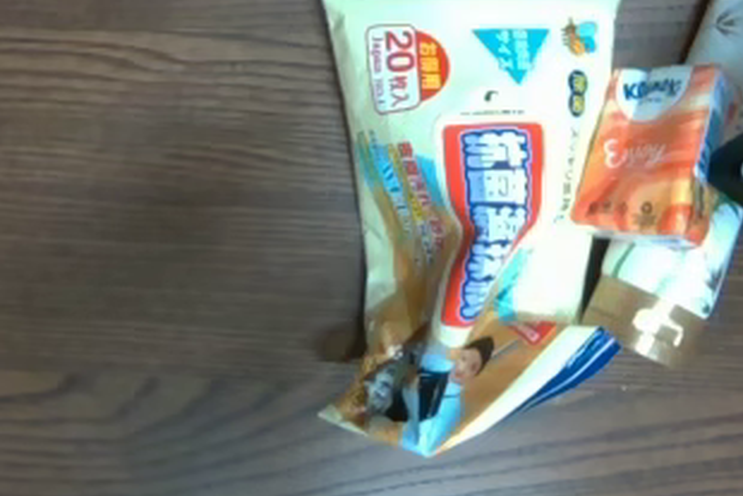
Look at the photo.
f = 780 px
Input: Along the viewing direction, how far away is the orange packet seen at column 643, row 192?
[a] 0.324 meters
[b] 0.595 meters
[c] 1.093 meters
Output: a
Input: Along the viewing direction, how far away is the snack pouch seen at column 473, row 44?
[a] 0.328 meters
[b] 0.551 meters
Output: a
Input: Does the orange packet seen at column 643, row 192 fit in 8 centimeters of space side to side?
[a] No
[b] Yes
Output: b
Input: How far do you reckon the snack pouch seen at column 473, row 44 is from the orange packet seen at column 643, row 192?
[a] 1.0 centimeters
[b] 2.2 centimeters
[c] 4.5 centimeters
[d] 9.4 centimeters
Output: d
